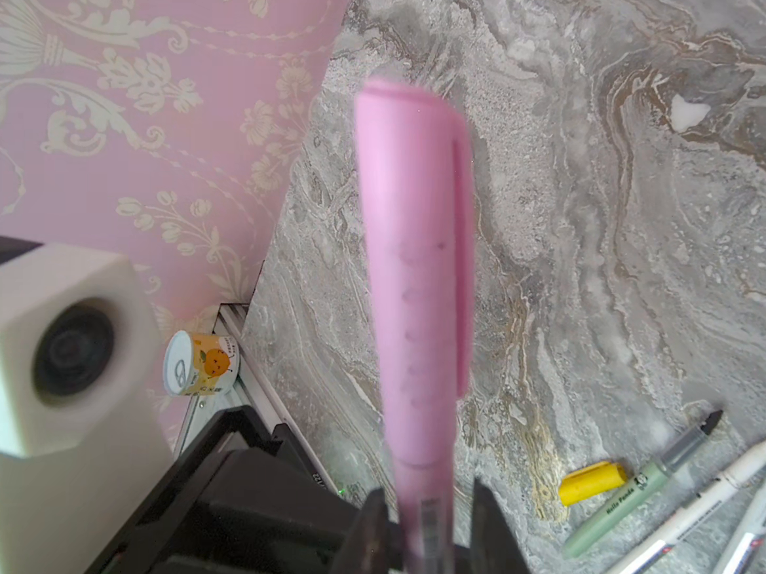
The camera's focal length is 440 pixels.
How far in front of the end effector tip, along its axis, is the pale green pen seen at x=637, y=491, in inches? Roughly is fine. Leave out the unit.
4
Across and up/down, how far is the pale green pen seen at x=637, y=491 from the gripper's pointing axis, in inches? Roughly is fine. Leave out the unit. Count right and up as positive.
(5, -5)
